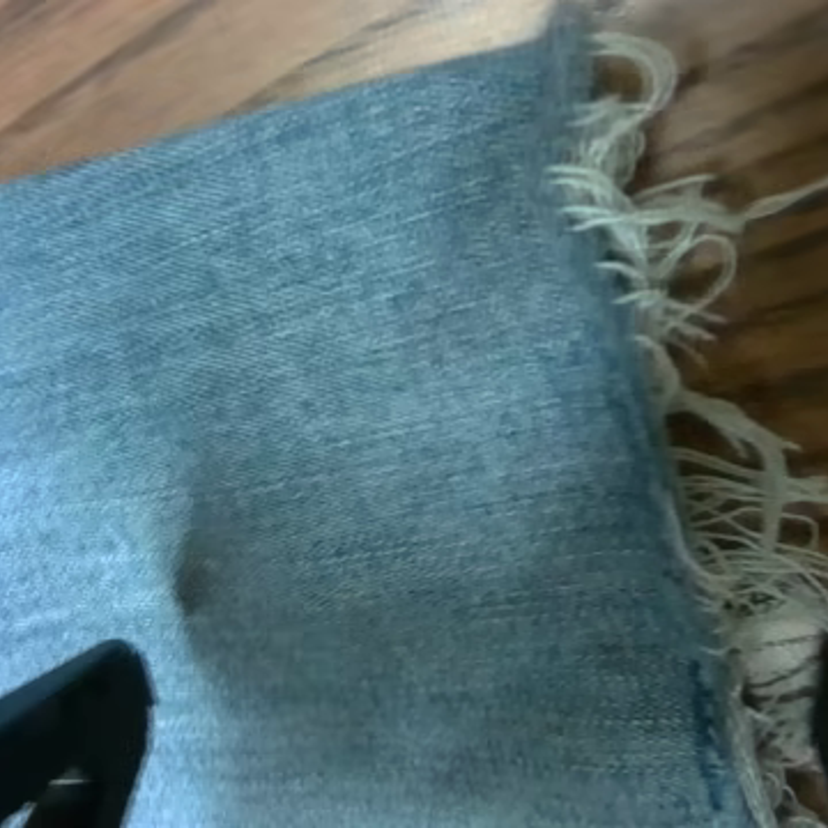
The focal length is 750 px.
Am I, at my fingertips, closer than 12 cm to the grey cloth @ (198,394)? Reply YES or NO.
YES
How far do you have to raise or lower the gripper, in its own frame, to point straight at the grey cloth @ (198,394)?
up 3.3 cm
